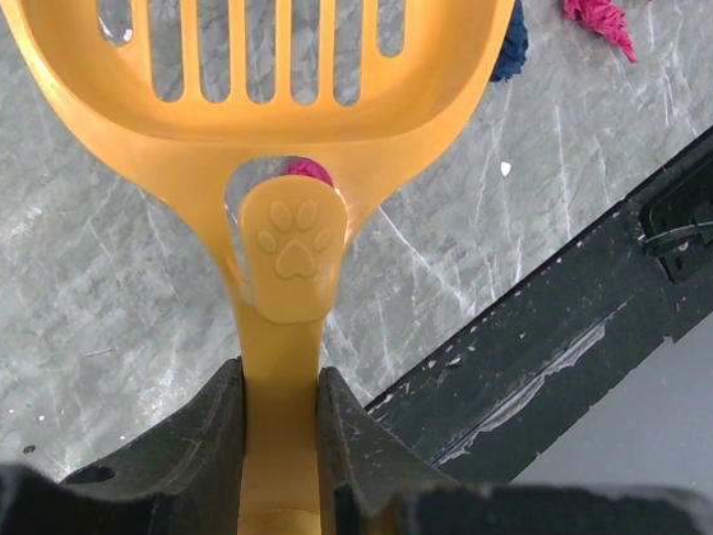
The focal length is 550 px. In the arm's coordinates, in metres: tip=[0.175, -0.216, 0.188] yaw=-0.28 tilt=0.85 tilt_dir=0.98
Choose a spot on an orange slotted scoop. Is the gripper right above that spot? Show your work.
Orange slotted scoop: pixel (176, 146)
Where the gripper would land: (286, 374)
Error right in the image ≈ -0.031 m
Error up in the image ≈ 0.054 m
Image right, in the arm's axes = (cos(yaw), sin(yaw)) = (cos(-0.28), sin(-0.28)) = (0.961, -0.276)
Image up, in the arm's axes = (-sin(yaw), cos(yaw)) = (0.276, 0.961)
Move = error right × image right + error up × image up = -0.031 × (0.961, -0.276) + 0.054 × (0.276, 0.961) = (-0.015, 0.060) m
New position = tip + move = (0.175, -0.216) + (-0.015, 0.060) = (0.160, -0.156) m
Length of the move = √((-0.015)² + 0.060²) = 0.062 m
Lined up (within 0.02 m)? 0.062 ≥ 0.02, so no
